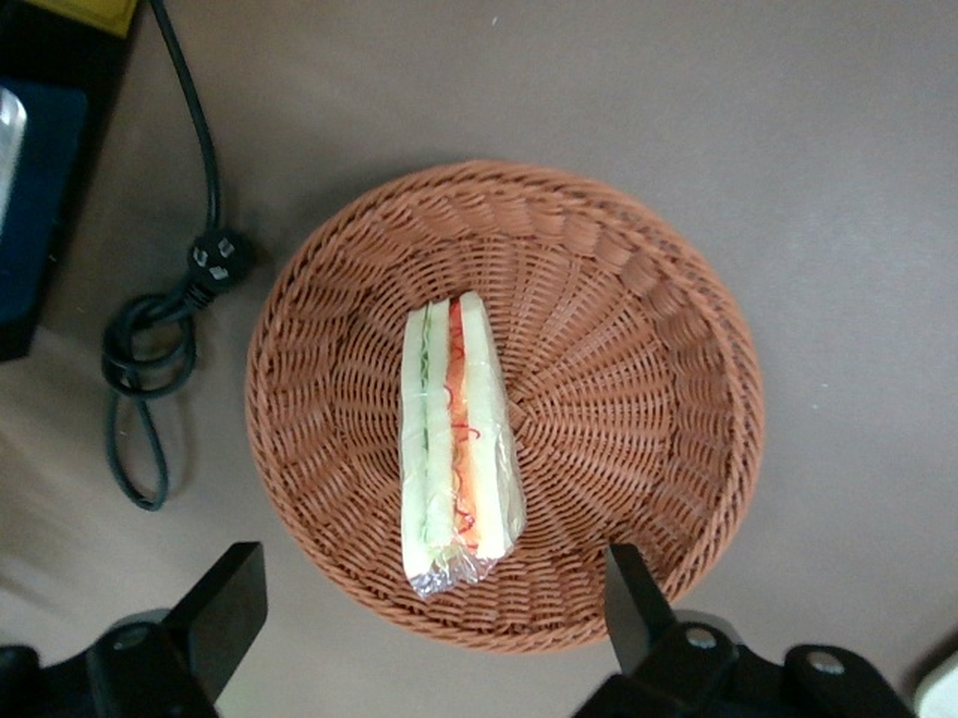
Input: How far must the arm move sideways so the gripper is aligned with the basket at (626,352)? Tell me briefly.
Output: Just about 9.9 centimeters to the right.
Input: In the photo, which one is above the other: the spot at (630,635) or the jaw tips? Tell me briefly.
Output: The jaw tips appear above the spot at (630,635) in the photo.
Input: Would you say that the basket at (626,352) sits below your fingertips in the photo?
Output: No.
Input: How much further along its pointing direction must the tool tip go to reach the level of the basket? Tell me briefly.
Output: Close to 19.2 centimeters.
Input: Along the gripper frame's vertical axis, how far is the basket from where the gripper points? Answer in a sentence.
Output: Move 3.0 centimeters up.
